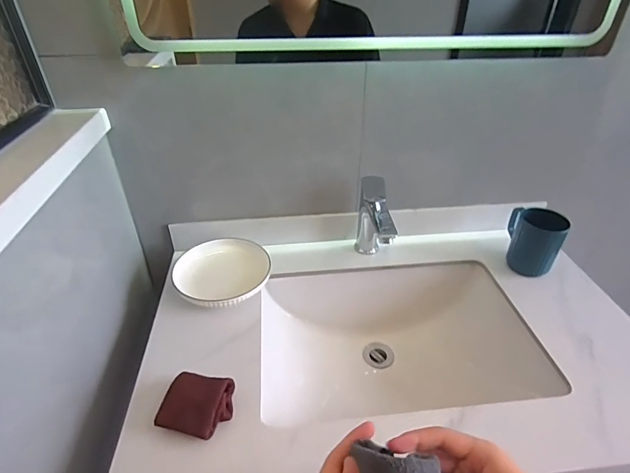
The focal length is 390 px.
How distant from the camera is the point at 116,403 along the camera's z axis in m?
0.668

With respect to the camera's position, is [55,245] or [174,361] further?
[174,361]

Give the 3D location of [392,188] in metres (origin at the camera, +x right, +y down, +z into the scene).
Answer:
(0.271, -0.170, 1.376)

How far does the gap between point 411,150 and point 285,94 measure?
76.3cm

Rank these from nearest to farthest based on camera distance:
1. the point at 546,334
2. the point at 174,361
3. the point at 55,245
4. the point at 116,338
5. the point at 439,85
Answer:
1. the point at 55,245
2. the point at 174,361
3. the point at 546,334
4. the point at 116,338
5. the point at 439,85

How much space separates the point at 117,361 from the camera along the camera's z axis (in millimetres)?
694

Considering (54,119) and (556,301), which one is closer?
(54,119)

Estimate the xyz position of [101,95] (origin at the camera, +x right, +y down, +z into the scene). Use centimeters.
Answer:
(-34.7, -22.9, 63.8)

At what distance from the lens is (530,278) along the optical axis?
74.0cm

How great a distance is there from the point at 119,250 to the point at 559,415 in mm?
753

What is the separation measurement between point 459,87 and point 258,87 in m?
0.772

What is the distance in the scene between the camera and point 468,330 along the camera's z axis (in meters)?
0.738

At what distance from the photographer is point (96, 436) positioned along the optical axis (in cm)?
59.6

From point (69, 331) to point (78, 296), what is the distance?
56 mm

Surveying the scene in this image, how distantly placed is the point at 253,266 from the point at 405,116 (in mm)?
799

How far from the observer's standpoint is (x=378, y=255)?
0.823 m

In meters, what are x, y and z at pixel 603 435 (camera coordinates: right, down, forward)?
(0.381, 0.263, 0.518)

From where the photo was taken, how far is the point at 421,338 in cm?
78.0

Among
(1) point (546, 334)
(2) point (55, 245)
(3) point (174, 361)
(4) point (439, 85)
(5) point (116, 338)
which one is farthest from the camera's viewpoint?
(4) point (439, 85)

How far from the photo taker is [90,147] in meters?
0.601

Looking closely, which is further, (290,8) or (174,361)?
(290,8)

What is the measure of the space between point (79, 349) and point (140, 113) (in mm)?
389

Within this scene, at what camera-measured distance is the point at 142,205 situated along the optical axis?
0.771 m
